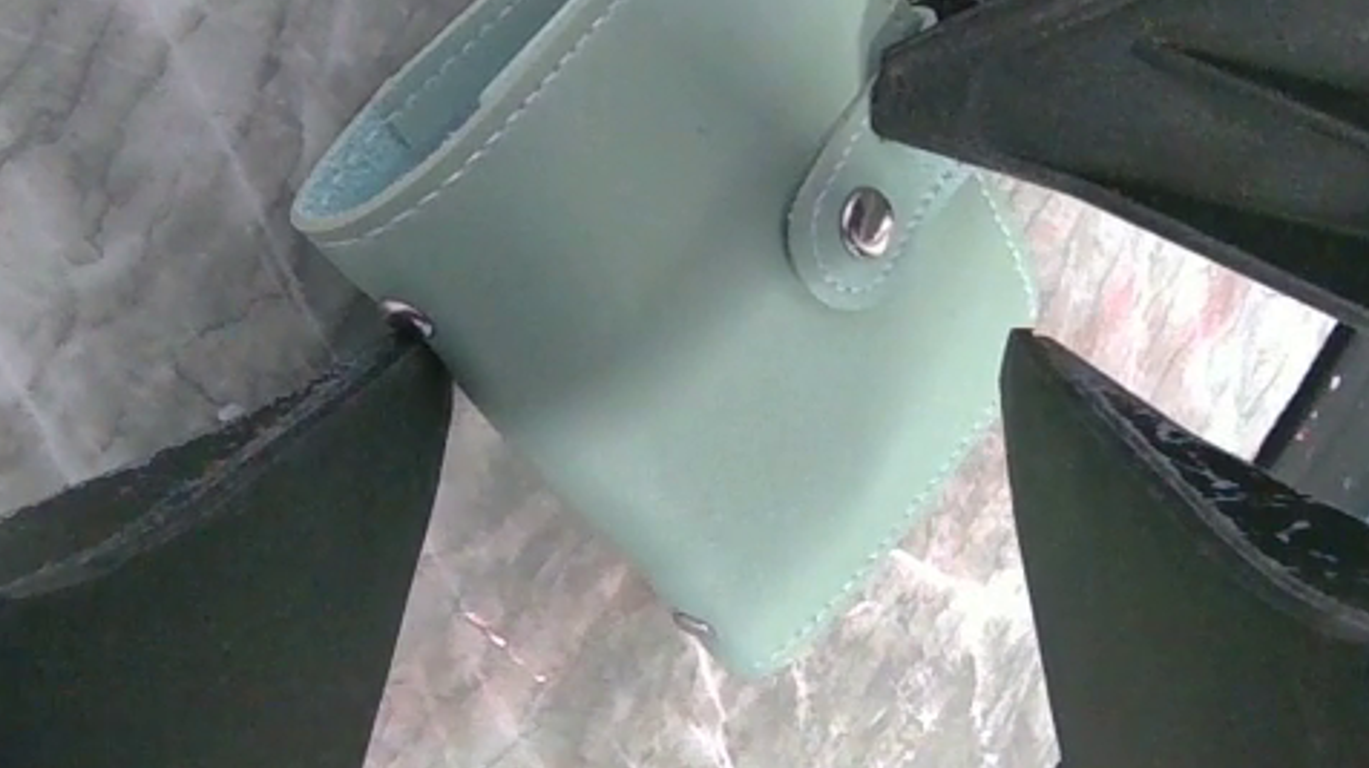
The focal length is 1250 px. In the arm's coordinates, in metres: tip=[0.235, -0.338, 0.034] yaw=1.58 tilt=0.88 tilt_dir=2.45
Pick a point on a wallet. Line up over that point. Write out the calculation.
Wallet: pixel (714, 286)
Where the gripper would land: (688, 340)
Gap right in the picture ≈ 0.004 m
Gap up in the picture ≈ 0.006 m
Picture right, in the arm's axes = (cos(yaw), sin(yaw)) = (cos(1.58), sin(1.58)) = (-0.009, 1.000)
Picture up, in the arm's axes = (-sin(yaw), cos(yaw)) = (-1.000, -0.009)
Move = gap right × picture right + gap up × picture up = 0.004 × (-0.009, 1.000) + 0.006 × (-1.000, -0.009) = (-0.006, 0.004) m
Target = tip + move = (0.235, -0.338) + (-0.006, 0.004) = (0.229, -0.334) m
Length of the move = √((-0.006)² + 0.004²) = 0.007 m
Lined up before moving (within 0.02 m)? 0.007 < 0.02, so yes
